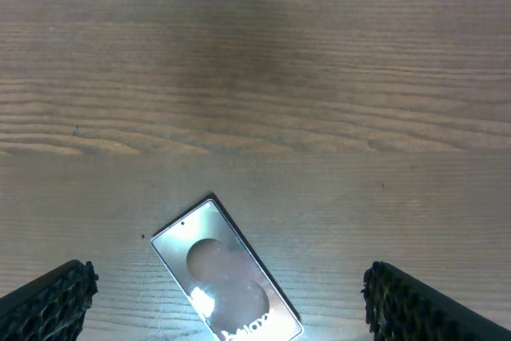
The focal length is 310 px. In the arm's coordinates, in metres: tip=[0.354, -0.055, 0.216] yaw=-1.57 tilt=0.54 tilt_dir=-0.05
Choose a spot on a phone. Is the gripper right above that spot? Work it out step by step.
Phone: pixel (210, 260)
Where the gripper would land: (222, 223)
Offset right in the picture ≈ -0.011 m
Offset up in the picture ≈ -0.037 m
Picture right, in the arm's axes = (cos(yaw), sin(yaw)) = (cos(-1.57), sin(-1.57)) = (0.001, -1.000)
Picture up, in the arm's axes = (-sin(yaw), cos(yaw)) = (1.000, 0.001)
Move = offset right × picture right + offset up × picture up = -0.011 × (0.001, -1.000) + (-0.037) × (1.000, 0.001) = (-0.037, 0.011) m
Goal = tip + move = (0.354, -0.055) + (-0.037, 0.011) = (0.317, -0.044) m
Distance to move = √((-0.037)² + 0.011²) = 0.039 m
Lined up (within 0.02 m)? 0.039 ≥ 0.02, so no
